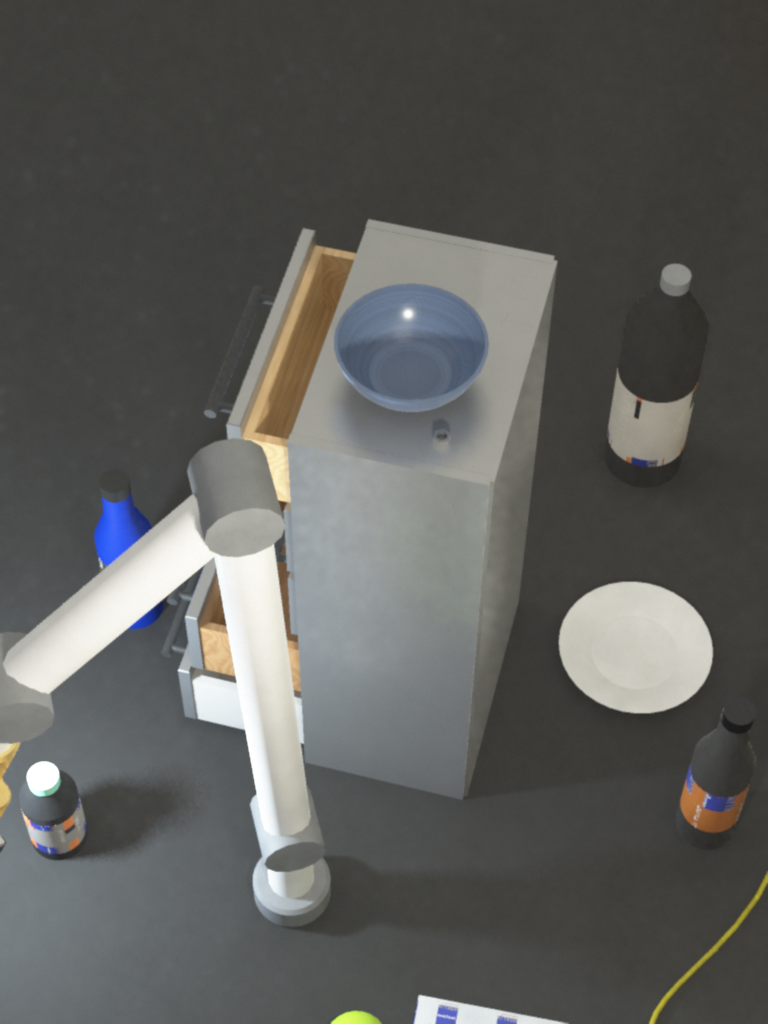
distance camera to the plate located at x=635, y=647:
2.15 m
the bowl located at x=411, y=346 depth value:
1.67 m
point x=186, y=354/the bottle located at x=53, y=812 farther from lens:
point x=186, y=354
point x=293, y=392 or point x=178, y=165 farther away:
point x=178, y=165
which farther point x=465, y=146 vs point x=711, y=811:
point x=465, y=146
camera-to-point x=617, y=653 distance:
2.14 m
